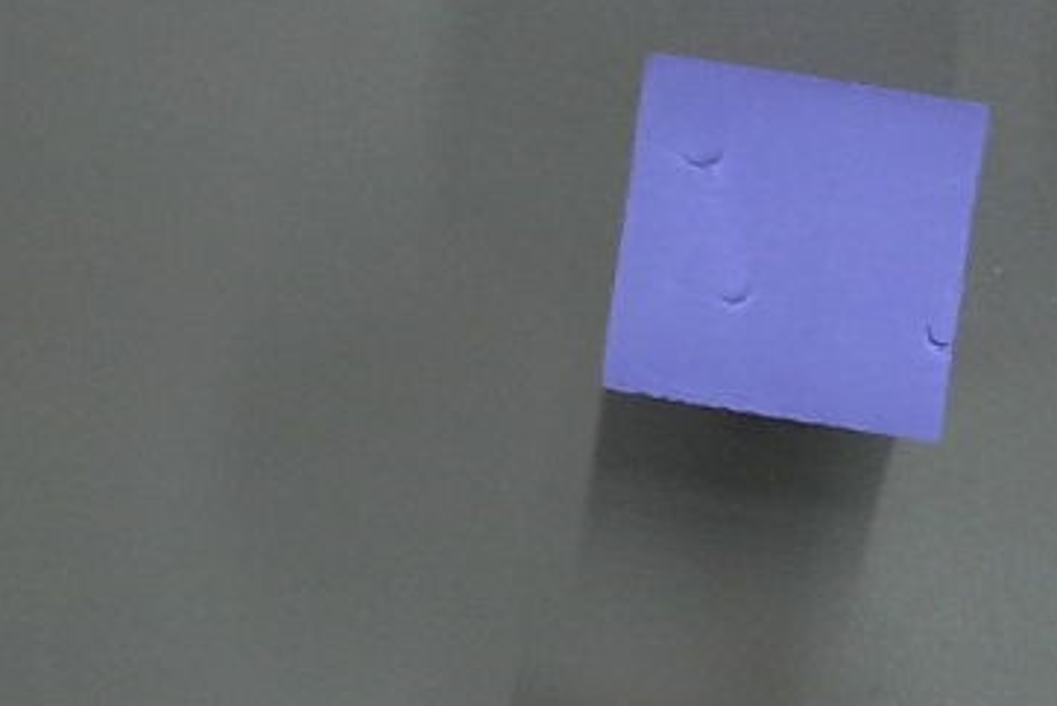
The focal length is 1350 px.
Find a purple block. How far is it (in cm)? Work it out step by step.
Position in the image: (794, 247)
Edge pixels: (625, 222), (964, 274)
Apparent size = sqrt((964 - 625)**2 + (274 - 222)**2) = 343 px
True size ~ 6.0 cm
Distance from the camera = focal length * true size / apparent size = 1350 * 6.0 / 343 = 23.6 cm
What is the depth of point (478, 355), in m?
0.305
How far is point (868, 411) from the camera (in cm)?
23.9
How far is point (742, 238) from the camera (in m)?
0.239
